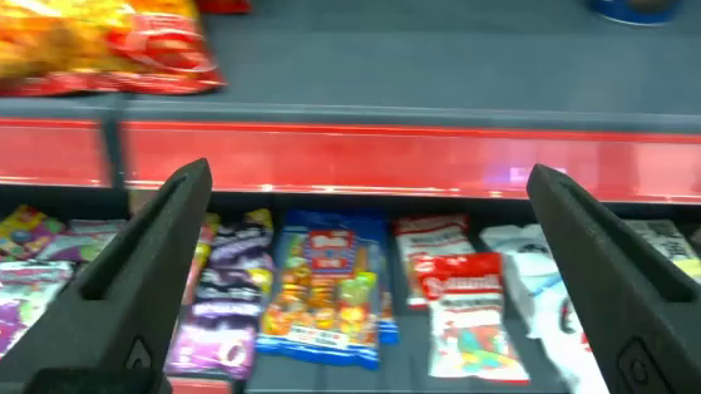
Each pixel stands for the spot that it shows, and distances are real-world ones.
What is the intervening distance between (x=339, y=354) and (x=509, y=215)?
330 mm

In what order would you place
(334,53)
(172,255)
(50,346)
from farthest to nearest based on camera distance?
1. (334,53)
2. (172,255)
3. (50,346)

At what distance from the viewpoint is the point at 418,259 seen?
545mm

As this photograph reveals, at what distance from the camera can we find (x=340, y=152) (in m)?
0.204

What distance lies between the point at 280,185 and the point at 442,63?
0.123m

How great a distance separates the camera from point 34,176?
0.214 metres

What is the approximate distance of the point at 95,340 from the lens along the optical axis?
0.222 ft

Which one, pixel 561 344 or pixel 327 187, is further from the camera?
pixel 561 344

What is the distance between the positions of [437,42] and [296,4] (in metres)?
0.116

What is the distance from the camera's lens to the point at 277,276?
1.700ft

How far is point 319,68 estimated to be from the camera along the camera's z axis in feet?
0.786

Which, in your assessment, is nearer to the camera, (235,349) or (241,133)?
(241,133)

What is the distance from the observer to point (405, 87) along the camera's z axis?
22.5 centimetres

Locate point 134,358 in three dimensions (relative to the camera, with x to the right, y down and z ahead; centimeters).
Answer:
(-4.0, 3.0, 7.6)

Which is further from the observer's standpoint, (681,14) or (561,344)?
(561,344)

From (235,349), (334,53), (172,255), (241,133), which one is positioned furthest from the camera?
(235,349)

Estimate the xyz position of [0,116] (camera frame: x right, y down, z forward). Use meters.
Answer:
(-0.179, -0.042, 0.206)

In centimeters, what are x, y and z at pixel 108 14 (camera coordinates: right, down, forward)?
(-11.6, -8.8, 19.4)

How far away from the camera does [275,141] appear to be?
203 millimetres

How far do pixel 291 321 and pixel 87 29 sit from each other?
367mm

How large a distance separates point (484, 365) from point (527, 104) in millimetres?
354

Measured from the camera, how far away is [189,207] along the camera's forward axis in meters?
0.109

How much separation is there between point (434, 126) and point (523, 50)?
10.7 cm
